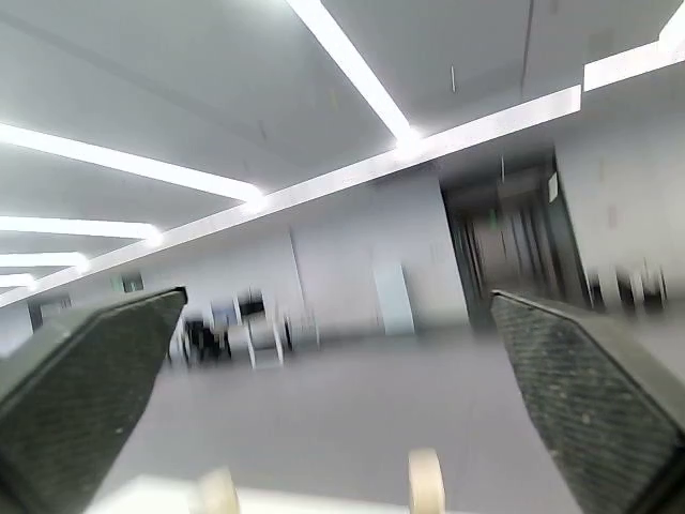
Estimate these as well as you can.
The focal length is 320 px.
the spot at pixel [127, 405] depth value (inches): 3.1
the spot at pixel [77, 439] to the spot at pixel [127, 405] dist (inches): 0.4
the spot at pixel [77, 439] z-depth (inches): 2.8
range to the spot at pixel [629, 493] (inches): 2.4
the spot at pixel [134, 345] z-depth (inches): 3.0
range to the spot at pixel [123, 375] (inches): 3.0
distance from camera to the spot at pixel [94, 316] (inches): 2.8
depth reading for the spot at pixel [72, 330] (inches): 2.7
